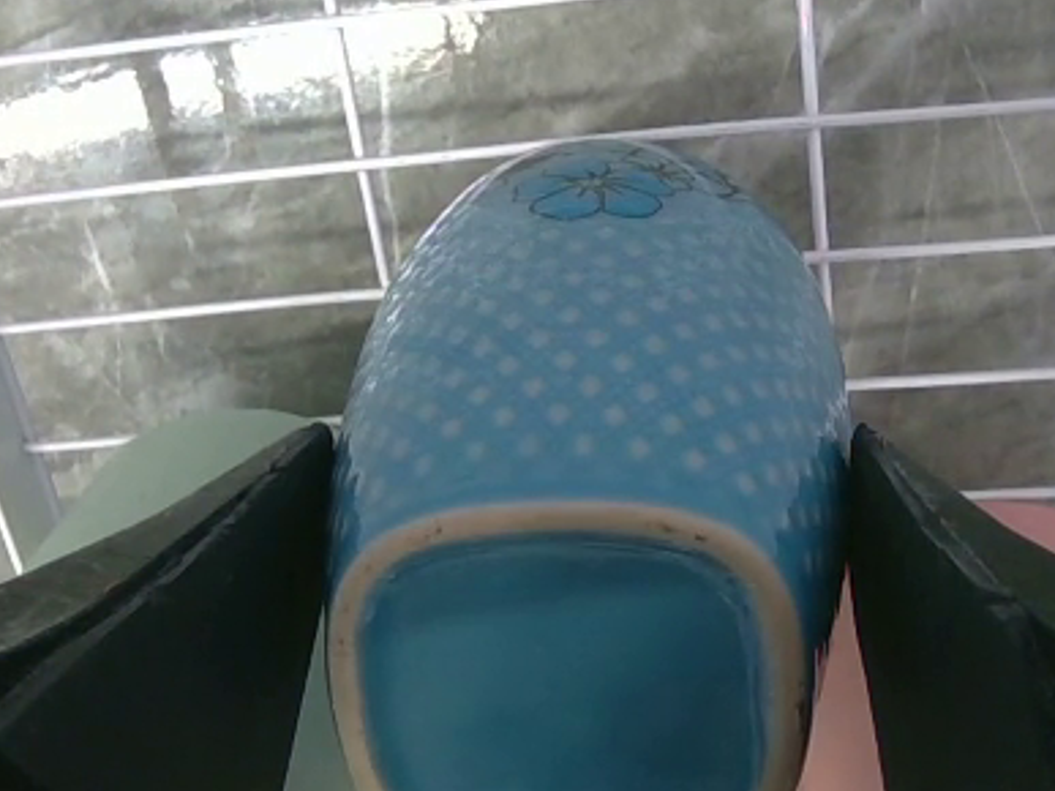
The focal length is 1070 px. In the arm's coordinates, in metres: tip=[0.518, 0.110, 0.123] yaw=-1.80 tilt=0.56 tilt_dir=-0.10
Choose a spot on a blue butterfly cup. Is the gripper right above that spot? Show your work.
Blue butterfly cup: pixel (595, 440)
Spot straight below the gripper: (587, 460)
Gap right in the image ≈ 0.005 m
Gap up in the image ≈ 0.018 m
Image right, in the arm's axes = (cos(yaw), sin(yaw)) = (cos(-1.80), sin(-1.80)) = (-0.227, -0.974)
Image up, in the arm's axes = (-sin(yaw), cos(yaw)) = (0.974, -0.227)
Move = gap right × image right + gap up × image up = 0.005 × (-0.227, -0.974) + 0.018 × (0.974, -0.227) = (0.016, -0.009) m
Target = tip + move = (0.518, 0.110) + (0.016, -0.009) = (0.534, 0.101) m
Length of the move = √(0.016² + (-0.009)²) = 0.018 m
Lined up (within 0.02 m)? 0.018 < 0.02, so yes
